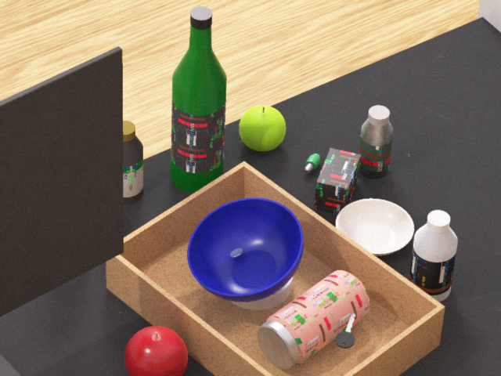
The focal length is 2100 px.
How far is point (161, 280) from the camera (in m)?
2.881
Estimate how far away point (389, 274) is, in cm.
281.2
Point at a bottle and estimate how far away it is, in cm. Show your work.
Location: (376, 143)
Endpoints: (360, 140), (392, 144)
Size in the image = √((392 - 360)² + (144 - 140)²) = 32 px
True size ≈ 4.6 cm
Depth = focal length × true size / size in the image = 2100 × 4.6 / 32 = 301.9 cm
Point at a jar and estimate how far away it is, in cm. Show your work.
Location: (313, 319)
Endpoints: (264, 354), (363, 285)
Size in the image = √((363 - 264)² + (354 - 285)²) = 121 px
True size ≈ 16.2 cm
Depth = focal length × true size / size in the image = 2100 × 16.2 / 121 = 281.2 cm
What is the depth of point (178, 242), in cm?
292.9
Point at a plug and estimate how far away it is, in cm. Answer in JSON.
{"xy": [311, 163], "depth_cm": 304.7}
